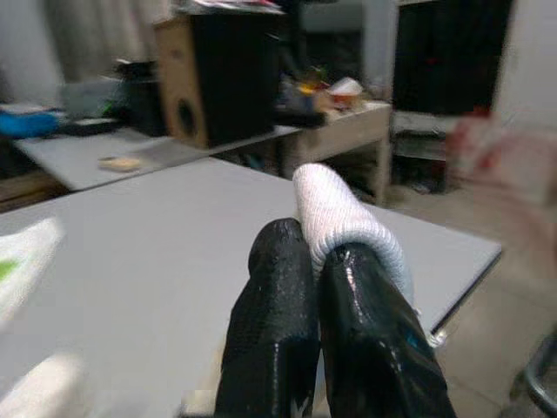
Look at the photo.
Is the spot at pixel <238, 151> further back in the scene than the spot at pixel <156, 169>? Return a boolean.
True

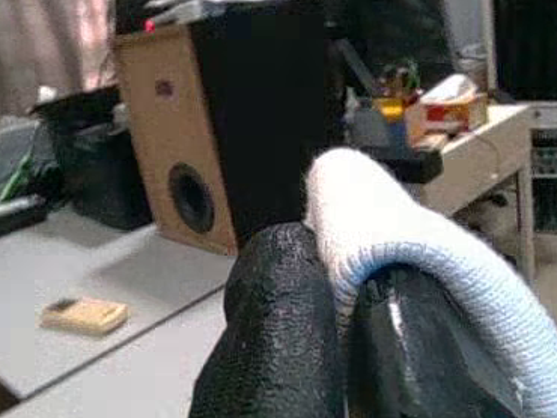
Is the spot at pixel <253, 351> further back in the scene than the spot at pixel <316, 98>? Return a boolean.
False

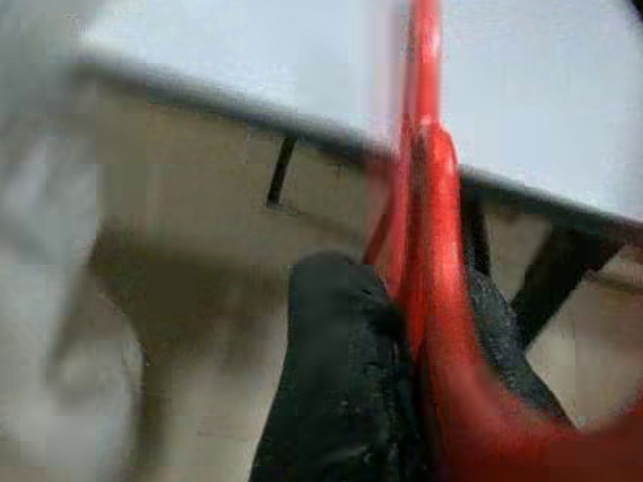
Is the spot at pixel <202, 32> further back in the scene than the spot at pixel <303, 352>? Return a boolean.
True

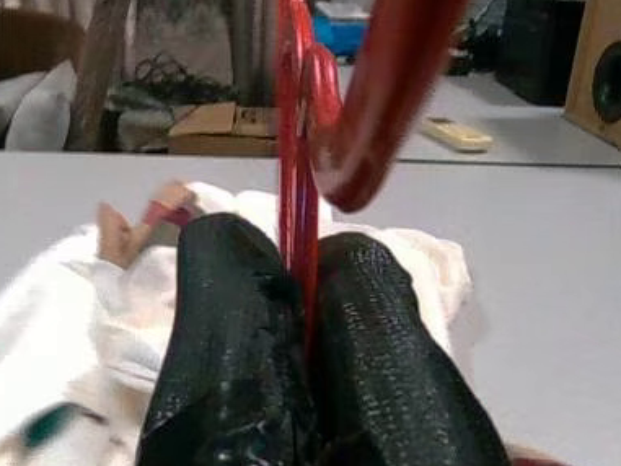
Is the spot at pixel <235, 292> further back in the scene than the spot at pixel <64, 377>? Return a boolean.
False

